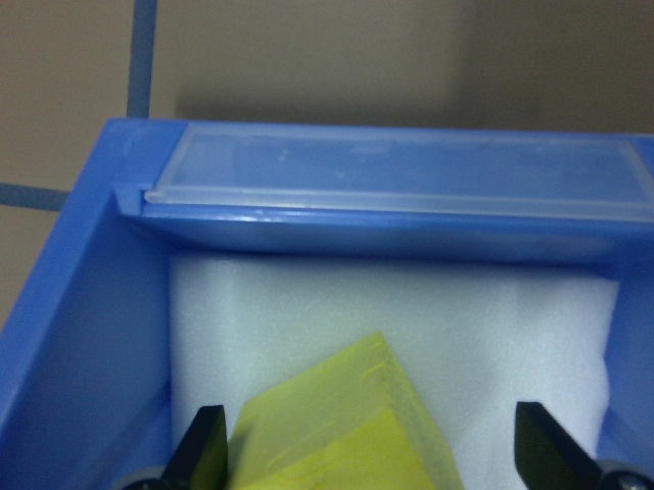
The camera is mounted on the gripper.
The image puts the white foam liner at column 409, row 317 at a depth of 7.3 inches.
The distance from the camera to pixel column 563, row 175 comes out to 5.8 inches.
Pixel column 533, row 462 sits 5.0 inches from the camera.
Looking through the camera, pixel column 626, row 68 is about 7.6 inches away.
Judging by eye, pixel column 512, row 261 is 6.9 inches from the camera.
